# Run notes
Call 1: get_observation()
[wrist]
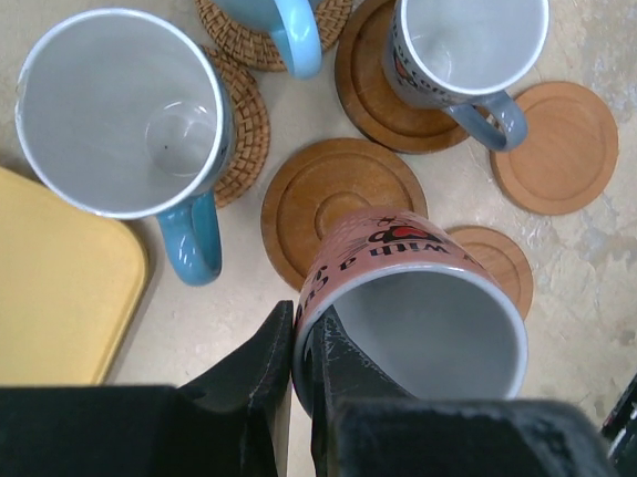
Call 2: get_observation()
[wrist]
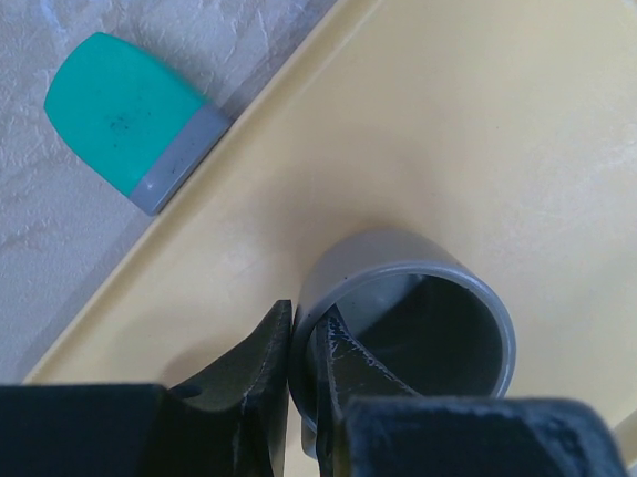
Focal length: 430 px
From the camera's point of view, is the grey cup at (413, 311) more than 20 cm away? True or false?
false
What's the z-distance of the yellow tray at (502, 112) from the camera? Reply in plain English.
The yellow tray at (502, 112) lies at roughly 15.5 cm from the camera.
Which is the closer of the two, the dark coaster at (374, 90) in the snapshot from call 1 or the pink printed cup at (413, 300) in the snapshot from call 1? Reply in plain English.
The dark coaster at (374, 90) in the snapshot from call 1 and the pink printed cup at (413, 300) in the snapshot from call 1 differ in depth, and the closer of them is the pink printed cup.
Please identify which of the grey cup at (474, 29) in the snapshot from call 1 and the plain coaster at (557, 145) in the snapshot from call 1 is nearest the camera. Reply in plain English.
Looking at the grey cup at (474, 29) in the snapshot from call 1 and the plain coaster at (557, 145) in the snapshot from call 1, what sits nearer the lens is the grey cup.
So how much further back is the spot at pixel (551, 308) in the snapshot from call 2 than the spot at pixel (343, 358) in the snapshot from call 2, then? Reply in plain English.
The additional distance from the camera to the spot at pixel (551, 308) in the snapshot from call 2, beyond the spot at pixel (343, 358) in the snapshot from call 2, is 8.4 cm.
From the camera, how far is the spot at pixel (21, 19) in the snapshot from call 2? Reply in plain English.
The distance between the lens and the spot at pixel (21, 19) in the snapshot from call 2 is 15.3 cm.
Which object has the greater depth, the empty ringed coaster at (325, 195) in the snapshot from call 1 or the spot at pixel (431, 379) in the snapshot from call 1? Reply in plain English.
Of the empty ringed coaster at (325, 195) in the snapshot from call 1 and the spot at pixel (431, 379) in the snapshot from call 1, the one sitting further away is the empty ringed coaster at (325, 195) in the snapshot from call 1.
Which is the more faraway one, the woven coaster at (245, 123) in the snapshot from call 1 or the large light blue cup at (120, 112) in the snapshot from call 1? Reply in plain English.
Between the woven coaster at (245, 123) in the snapshot from call 1 and the large light blue cup at (120, 112) in the snapshot from call 1, the object deeper in the scene is the woven coaster.
